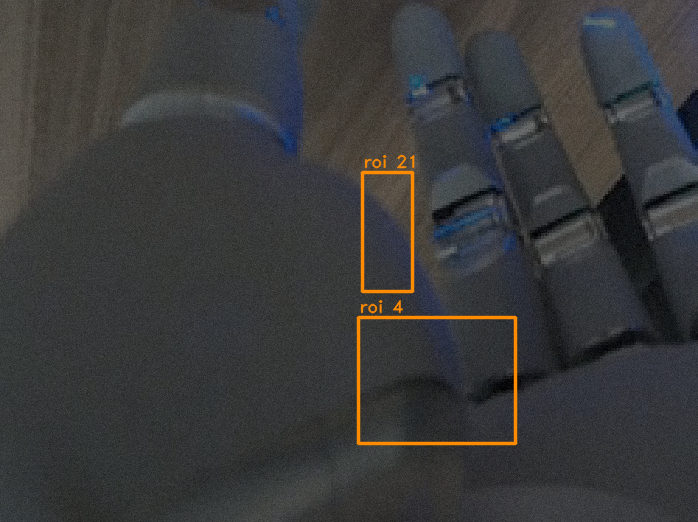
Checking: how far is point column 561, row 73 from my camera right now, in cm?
roughly 32.6cm

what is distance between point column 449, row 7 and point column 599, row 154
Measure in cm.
roughly 18.5cm

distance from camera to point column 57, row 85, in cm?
roughly 23.8cm

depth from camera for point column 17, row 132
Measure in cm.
roughly 24.8cm

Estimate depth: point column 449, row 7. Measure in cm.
roughly 26.4cm

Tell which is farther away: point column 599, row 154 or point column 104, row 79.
point column 599, row 154

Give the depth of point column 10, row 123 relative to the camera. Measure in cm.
roughly 24.4cm

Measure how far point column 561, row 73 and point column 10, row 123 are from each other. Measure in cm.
roughly 23.1cm

